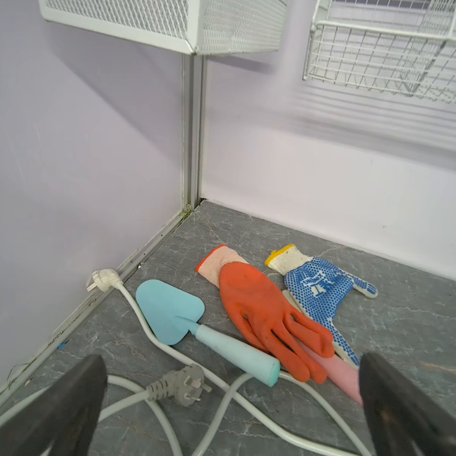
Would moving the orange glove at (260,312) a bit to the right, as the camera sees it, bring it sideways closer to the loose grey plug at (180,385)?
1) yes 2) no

2) no

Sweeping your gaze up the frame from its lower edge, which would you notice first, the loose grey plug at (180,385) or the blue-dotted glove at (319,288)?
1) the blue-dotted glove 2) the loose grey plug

2) the loose grey plug

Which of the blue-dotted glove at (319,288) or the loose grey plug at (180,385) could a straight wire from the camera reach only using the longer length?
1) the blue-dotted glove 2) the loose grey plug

1) the blue-dotted glove

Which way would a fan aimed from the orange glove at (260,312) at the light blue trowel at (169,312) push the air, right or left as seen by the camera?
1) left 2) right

1) left

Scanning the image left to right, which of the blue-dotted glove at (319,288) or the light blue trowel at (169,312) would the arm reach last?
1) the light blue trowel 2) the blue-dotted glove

2) the blue-dotted glove

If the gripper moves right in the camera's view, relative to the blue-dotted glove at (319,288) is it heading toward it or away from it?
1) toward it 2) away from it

1) toward it

